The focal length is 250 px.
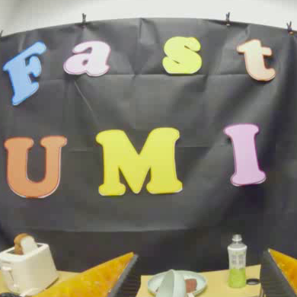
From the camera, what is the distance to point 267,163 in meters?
0.94

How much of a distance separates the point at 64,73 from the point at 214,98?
2.349 ft

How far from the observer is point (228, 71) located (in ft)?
3.40

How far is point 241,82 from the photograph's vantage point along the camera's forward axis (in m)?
1.01

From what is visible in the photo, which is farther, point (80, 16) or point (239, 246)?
point (80, 16)

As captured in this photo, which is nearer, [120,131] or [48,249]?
[48,249]

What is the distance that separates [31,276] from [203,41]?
4.271 ft

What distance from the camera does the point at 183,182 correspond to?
959mm

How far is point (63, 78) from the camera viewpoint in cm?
107.5

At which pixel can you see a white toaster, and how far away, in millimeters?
[27, 266], 585 millimeters

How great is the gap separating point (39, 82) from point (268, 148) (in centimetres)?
112.2

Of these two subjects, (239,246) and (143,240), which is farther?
(143,240)

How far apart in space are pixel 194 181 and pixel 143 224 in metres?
0.28

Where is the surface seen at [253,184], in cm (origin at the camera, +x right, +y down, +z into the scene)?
(42.8, 17.2, 93.8)

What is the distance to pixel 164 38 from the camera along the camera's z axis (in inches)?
42.86

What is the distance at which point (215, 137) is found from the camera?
3.229 ft

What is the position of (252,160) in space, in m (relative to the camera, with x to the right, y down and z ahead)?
(0.427, 0.055, 0.951)

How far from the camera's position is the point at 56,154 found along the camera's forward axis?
1.01 meters
